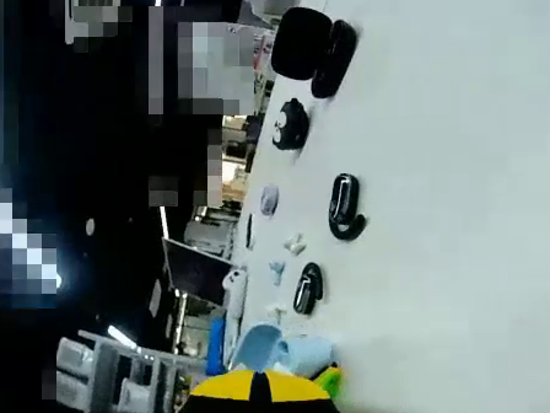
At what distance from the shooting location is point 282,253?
32.7cm

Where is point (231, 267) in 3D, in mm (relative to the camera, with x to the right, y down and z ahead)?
(-126, 174, 724)

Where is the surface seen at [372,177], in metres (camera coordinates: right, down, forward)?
(0.057, -0.018, 0.145)

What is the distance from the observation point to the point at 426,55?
0.329 feet

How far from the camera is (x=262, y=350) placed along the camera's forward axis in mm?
130

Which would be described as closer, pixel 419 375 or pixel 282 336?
pixel 419 375

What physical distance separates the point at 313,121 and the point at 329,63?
0.09 metres

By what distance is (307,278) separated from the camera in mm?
192

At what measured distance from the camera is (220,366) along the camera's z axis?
981 mm

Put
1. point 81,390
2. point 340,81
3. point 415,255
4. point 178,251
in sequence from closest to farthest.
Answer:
1. point 415,255
2. point 340,81
3. point 178,251
4. point 81,390

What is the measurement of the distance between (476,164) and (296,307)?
0.17 meters

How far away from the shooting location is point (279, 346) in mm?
127

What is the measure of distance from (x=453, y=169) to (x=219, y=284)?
2.722 ft

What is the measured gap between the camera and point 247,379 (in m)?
0.09

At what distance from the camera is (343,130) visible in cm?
20.4

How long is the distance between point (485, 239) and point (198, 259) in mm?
757

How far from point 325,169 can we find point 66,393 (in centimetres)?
264.6

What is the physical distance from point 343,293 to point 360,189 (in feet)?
0.21

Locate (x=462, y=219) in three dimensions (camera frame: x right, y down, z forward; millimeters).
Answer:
(66, 2, 74)

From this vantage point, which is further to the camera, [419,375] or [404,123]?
[404,123]

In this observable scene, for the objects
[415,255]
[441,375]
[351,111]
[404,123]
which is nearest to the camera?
[441,375]

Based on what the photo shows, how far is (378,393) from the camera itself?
0.09 metres
